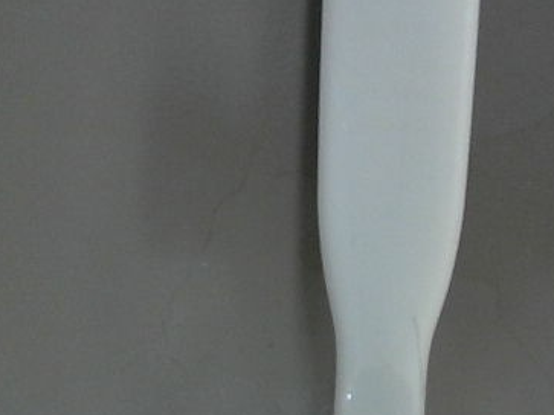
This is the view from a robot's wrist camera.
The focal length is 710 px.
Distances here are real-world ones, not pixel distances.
Query: What is the distance between the spot at (298,363) and the spot at (150,302), measured point to point?
Result: 55 mm
Query: What is the distance between the spot at (537,29) and the spot at (243,138), measured point to point?
Result: 104 mm
Query: What is the distance between the spot at (249,128) and the spot at (133,180), measured point to point?
Result: 44 mm
Query: Check whether the distance from the camera to the spot at (150,302) exceeds 100 mm.
Result: yes
